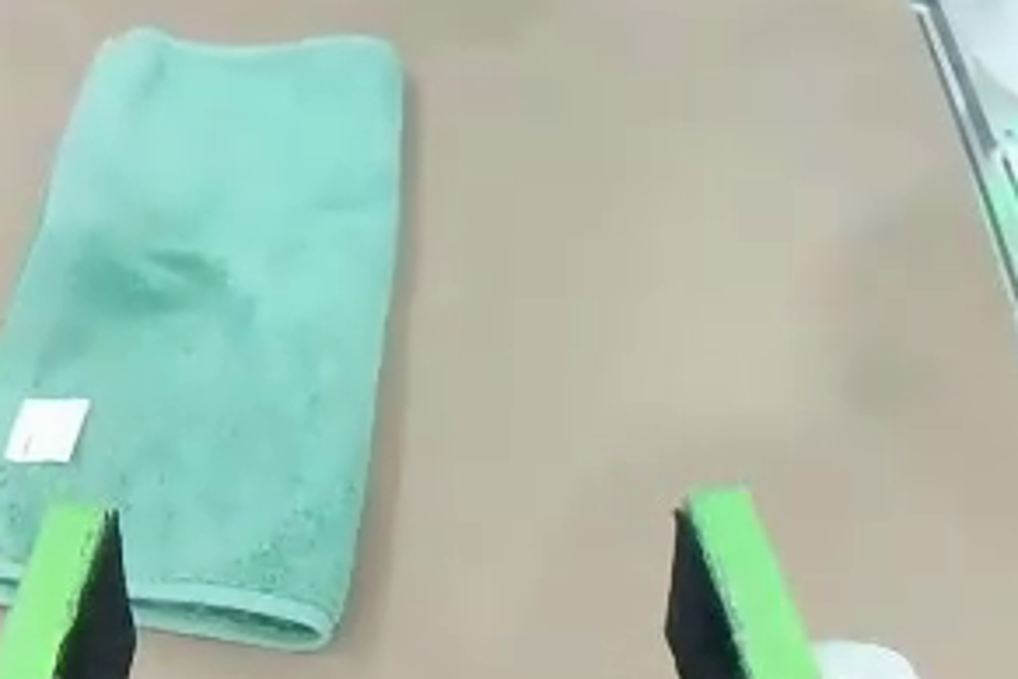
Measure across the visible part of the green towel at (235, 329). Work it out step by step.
True size: about 16.9 cm
Edges: (14, 293), (380, 353)
Apparent size = sqrt((380 - 14)^2 + (353 - 293)^2) = 371 px
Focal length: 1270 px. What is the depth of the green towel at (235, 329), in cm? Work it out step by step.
Distance = focal length * true size / apparent size = 1270 * 16.9 / 371 = 57.9 cm
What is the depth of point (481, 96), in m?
0.683
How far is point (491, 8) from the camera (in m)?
0.737
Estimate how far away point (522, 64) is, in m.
0.705
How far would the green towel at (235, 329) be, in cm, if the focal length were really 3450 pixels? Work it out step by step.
Distance = focal length * true size / apparent size = 3450 * 16.9 / 371 = 157.2 cm
